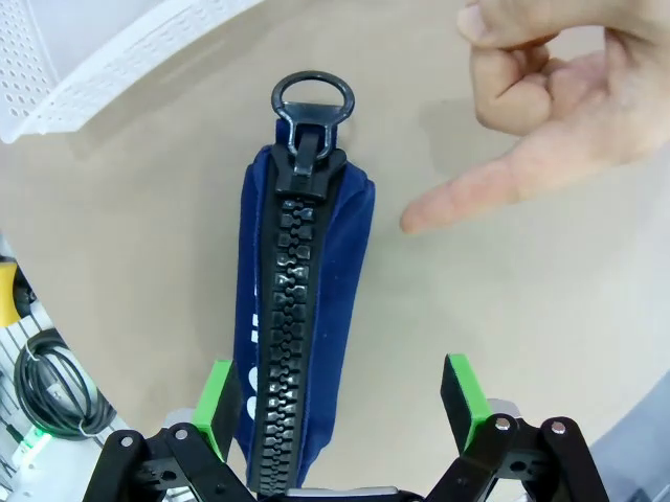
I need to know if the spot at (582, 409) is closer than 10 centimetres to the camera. Nope
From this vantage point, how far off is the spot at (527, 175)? 11.9 centimetres
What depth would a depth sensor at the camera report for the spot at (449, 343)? 27.0 centimetres
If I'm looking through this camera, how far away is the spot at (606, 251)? 26.9 centimetres
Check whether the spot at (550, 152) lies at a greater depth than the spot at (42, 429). Nope
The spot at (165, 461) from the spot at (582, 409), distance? 37.3 centimetres
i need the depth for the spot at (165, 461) 8.8 centimetres
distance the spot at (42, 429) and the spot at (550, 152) 57.3 centimetres
